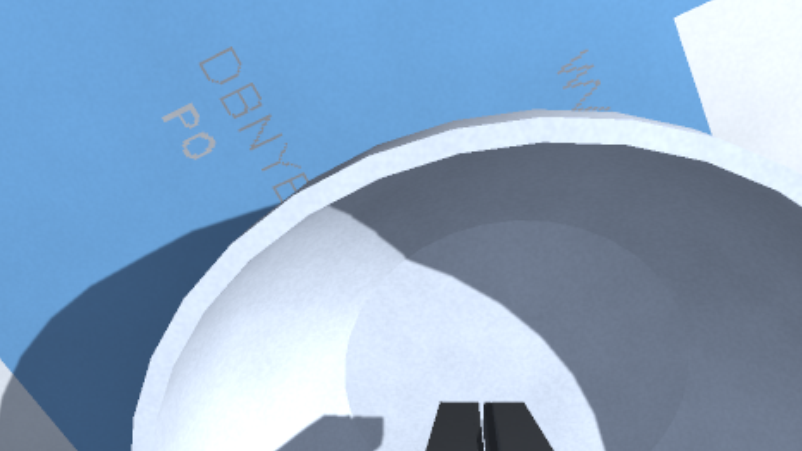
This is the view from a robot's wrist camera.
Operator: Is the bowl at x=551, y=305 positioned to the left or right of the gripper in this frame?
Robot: right
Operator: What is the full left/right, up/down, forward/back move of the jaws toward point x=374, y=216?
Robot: left by 0.017 m, up by 0.030 m, forward by 0.011 m
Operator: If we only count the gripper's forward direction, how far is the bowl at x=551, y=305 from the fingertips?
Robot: 0.020 m
